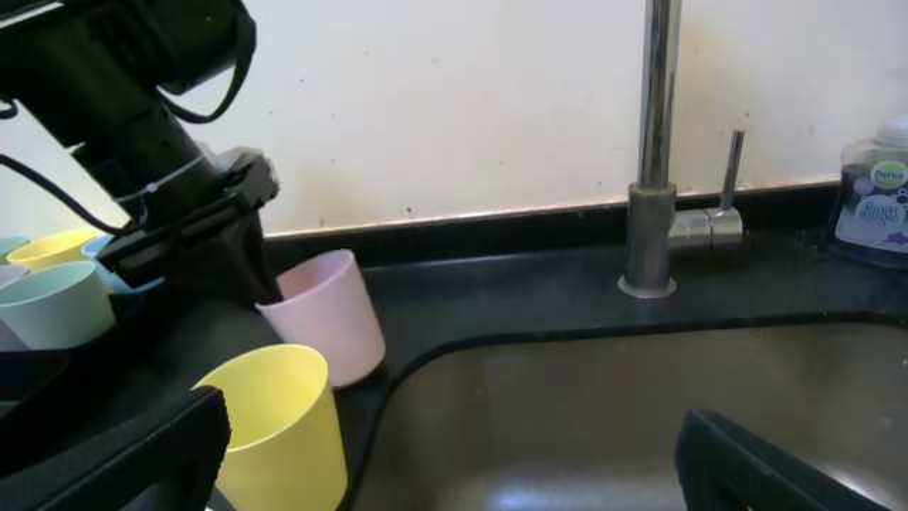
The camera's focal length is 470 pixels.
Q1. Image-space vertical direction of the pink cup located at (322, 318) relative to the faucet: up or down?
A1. Down

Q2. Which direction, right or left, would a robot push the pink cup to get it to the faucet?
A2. Right

